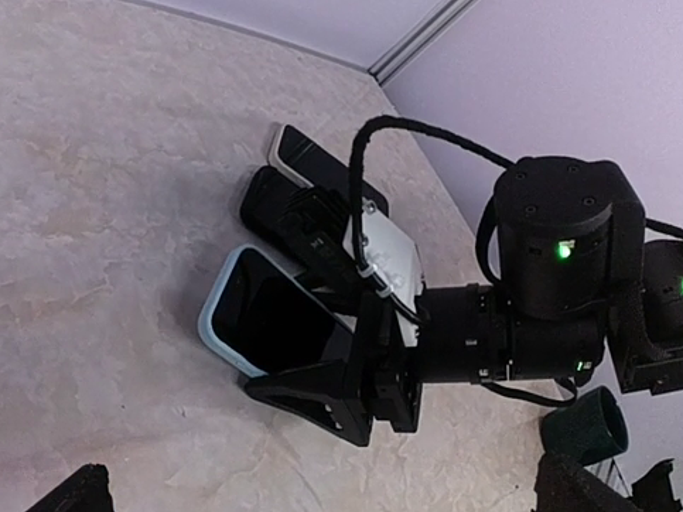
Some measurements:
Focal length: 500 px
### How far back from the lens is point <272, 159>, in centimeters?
45.2 cm

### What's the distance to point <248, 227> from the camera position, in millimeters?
390 mm

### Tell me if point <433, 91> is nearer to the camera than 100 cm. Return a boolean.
True

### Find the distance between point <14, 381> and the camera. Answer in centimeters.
20.5 cm

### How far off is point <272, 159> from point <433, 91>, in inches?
18.7 in

